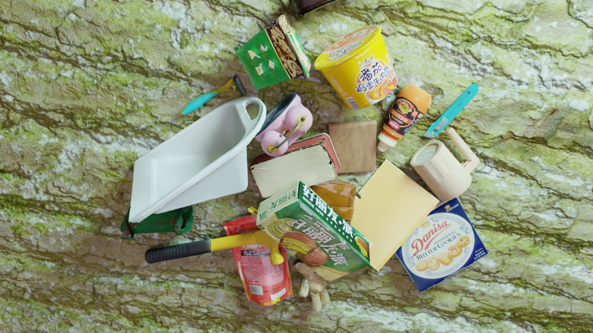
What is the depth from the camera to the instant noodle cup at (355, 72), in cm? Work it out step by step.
Edges: (315, 68), (380, 26)
True size across the view ≈ 14.6 cm
Size in the image = √((380 - 315)² + (68 - 26)²) = 77 px
Focal length ≈ 430 px
Distance = focal length · true size / size in the image = 430 · 14.6 / 77 = 81.5 cm
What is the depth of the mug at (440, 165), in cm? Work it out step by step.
Edges: (427, 142), (466, 190)
True size across the view ≈ 13.0 cm
Size in the image = √((466 - 427)² + (190 - 142)²) = 62 px
Distance = focal length · true size / size in the image = 430 · 13.0 / 62 = 90.2 cm
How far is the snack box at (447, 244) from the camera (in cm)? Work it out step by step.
Edges: (402, 265), (472, 224)
True size across the view ≈ 18.5 cm
Size in the image = √((472 - 402)² + (265 - 224)²) = 81 px
Distance = focal length · true size / size in the image = 430 · 18.5 / 81 = 98.2 cm
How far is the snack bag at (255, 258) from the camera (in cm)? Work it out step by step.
Edges: (245, 215), (275, 304)
True size across the view ≈ 20.6 cm
Size in the image = √((275 - 245)² + (304 - 215)²) = 94 px
Distance = focal length · true size / size in the image = 430 · 20.6 / 94 = 94.2 cm
